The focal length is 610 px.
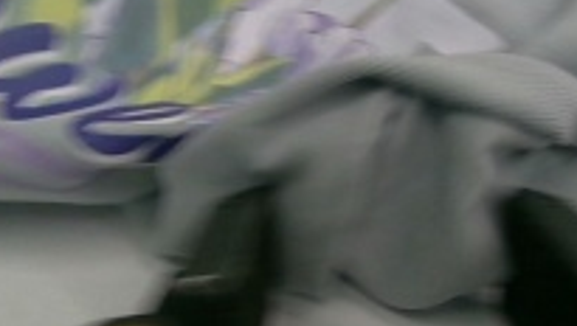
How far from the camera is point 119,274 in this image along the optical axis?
0.327 ft

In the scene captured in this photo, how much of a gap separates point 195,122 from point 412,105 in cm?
3.5

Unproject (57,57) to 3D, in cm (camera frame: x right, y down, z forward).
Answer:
(-4.5, -2.0, 12.4)

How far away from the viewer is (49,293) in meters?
0.106

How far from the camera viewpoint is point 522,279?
8.2 centimetres

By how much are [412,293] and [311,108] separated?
3.2cm

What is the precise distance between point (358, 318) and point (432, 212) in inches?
0.77

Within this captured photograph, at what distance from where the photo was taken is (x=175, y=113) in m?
0.104

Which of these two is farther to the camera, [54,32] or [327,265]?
[54,32]

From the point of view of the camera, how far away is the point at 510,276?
0.278 feet

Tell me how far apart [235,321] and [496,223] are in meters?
0.043

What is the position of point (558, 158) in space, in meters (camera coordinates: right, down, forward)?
(0.044, -0.001, 0.097)

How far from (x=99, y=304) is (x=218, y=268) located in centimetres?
3.2

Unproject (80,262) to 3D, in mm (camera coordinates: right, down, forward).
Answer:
(-34, 17, 103)

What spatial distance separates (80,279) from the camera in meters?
0.100

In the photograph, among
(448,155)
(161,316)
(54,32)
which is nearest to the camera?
(161,316)

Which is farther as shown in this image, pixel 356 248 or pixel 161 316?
pixel 356 248

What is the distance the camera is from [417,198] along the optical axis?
92 mm

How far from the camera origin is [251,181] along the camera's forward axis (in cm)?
9.6

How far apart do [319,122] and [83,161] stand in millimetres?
40

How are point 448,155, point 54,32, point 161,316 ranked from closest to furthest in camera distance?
point 161,316
point 448,155
point 54,32

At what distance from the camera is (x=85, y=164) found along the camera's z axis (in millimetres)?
103

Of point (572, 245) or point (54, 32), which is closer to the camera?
point (572, 245)
